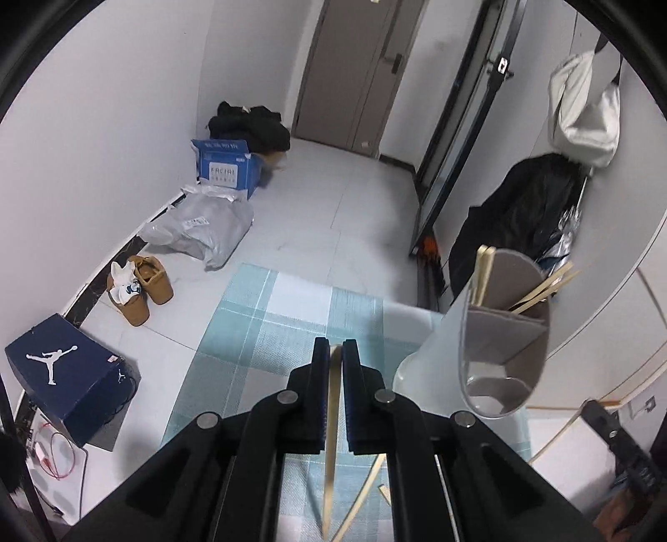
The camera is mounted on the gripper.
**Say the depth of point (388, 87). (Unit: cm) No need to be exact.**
That's 174 centimeters.

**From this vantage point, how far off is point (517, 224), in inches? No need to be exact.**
I'd say 17 inches.

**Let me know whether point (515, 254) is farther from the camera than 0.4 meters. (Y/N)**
N

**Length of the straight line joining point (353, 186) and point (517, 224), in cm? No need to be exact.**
It comes to 134 centimeters.

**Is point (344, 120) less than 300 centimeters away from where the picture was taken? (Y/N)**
Y

